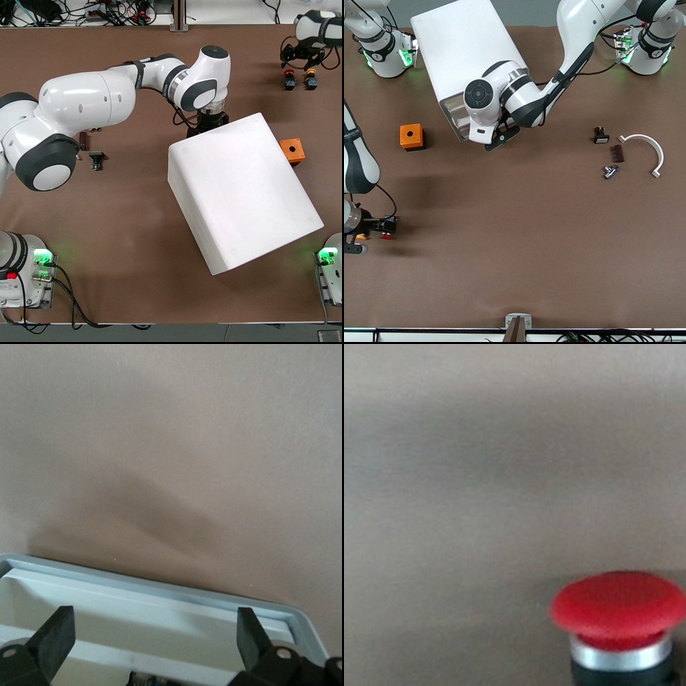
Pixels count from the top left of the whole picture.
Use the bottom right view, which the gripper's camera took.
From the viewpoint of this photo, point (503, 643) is 22 cm away.
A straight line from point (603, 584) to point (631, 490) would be 3 cm long.
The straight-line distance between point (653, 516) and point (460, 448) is 6 cm.
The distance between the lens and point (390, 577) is 23 cm.
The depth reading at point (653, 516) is 20 cm.
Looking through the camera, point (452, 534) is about 22 cm away.
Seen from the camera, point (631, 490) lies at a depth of 20 cm.
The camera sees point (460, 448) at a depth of 21 cm.
